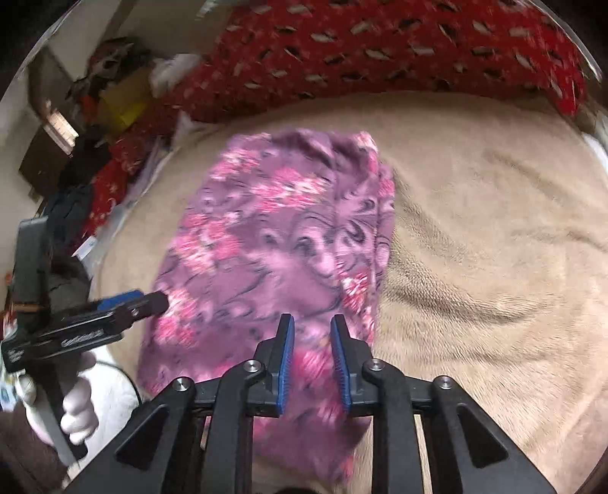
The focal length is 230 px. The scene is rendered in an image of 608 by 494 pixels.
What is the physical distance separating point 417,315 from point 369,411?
0.08 m

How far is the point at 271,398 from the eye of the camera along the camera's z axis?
6.7cm

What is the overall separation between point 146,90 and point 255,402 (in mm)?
985

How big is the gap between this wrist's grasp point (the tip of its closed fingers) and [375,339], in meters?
0.04

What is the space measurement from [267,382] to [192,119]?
0.66m

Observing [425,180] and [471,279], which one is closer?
[471,279]

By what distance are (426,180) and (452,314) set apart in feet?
0.39

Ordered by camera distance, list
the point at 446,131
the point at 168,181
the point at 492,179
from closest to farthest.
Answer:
the point at 492,179, the point at 446,131, the point at 168,181

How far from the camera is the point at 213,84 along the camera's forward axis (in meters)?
0.39

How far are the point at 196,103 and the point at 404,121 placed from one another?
1.675ft

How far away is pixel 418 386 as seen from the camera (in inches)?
2.70

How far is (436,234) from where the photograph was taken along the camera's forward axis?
0.488 ft

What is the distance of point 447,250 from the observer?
140 millimetres

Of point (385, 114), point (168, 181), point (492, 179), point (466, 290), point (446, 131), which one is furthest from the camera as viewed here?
point (168, 181)

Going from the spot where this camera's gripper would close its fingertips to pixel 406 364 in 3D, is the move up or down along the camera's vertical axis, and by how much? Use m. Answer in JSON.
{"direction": "down", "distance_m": 0.022}

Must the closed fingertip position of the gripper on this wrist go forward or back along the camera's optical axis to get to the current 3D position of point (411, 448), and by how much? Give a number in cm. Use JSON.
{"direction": "back", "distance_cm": 8.9}

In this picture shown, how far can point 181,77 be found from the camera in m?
0.41

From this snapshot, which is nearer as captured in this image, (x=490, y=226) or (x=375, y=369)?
(x=375, y=369)

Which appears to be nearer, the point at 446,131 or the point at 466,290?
the point at 466,290

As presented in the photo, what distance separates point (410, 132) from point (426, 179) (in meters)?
0.09

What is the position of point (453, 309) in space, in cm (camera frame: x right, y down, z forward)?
(8.8, 3.0, 11.9)

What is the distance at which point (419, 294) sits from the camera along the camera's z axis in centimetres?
13.3

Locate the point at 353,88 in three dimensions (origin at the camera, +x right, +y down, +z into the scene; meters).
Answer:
(0.080, -0.301, 0.325)

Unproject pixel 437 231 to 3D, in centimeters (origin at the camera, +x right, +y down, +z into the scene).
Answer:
(9.4, -2.0, 14.9)

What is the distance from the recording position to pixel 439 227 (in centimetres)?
15.1

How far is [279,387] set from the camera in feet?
0.24

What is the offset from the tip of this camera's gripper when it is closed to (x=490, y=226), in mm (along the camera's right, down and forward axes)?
(133, -61, 4)
